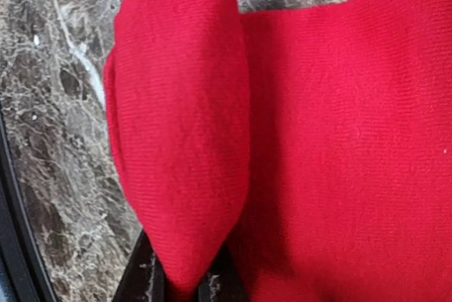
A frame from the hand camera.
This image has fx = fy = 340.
Operator: Say whether the arm needs to shift left or right to align with the sock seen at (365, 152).
Robot: right
Operator: How far are you from the thick roll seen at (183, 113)? Measure from the fingertips. Use cm. Leave out the unit.
Robot: 3.5
